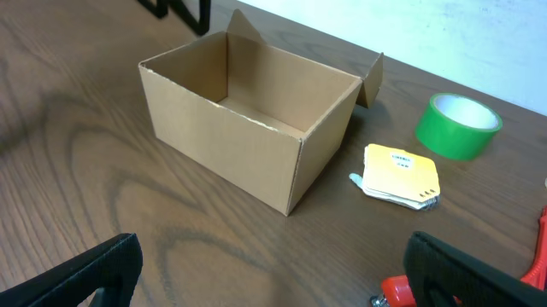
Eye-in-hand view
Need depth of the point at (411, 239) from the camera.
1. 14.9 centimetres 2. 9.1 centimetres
2.
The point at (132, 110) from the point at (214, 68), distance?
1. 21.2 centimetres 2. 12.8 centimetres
2.
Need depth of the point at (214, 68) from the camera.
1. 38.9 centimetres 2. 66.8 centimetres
1.
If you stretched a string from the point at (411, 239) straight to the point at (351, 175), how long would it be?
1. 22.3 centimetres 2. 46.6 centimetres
1.
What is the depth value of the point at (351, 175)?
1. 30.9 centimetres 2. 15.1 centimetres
1.
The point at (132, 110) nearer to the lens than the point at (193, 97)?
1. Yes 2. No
2.
